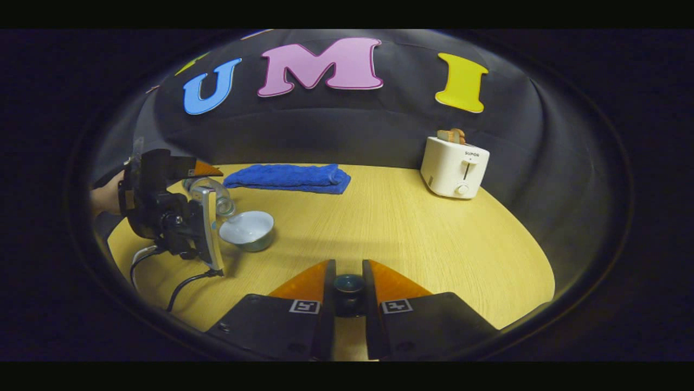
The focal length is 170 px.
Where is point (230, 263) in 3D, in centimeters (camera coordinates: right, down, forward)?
(-17.0, 8.9, 17.5)

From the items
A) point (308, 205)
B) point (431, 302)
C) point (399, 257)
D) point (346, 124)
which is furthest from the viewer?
point (346, 124)

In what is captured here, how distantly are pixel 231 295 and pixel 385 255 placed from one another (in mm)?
216

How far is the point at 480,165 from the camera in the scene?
269 millimetres

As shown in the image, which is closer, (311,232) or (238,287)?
(238,287)

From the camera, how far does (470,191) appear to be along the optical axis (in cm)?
32.2

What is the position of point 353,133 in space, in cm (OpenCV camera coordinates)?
(1.9, -26.0, 45.1)

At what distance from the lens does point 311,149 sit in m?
0.510

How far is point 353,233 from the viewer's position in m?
0.248

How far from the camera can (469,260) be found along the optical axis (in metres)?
0.183

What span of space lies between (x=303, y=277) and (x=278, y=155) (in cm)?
56.4

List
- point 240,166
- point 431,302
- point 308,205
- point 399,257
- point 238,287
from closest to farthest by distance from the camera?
point 431,302, point 238,287, point 399,257, point 308,205, point 240,166

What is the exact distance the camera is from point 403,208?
1.012 feet

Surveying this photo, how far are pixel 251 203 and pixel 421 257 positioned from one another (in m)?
0.346

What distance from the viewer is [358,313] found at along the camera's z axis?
0.309ft

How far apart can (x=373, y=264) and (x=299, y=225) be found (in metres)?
0.164

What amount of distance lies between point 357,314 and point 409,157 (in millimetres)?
525

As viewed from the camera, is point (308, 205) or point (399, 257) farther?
point (308, 205)

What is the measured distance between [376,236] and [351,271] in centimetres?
7.8

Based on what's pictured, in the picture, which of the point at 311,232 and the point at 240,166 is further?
the point at 240,166

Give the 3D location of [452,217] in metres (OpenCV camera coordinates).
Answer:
(0.215, 0.020, 0.284)

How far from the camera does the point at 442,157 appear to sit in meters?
0.309

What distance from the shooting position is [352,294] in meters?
0.099
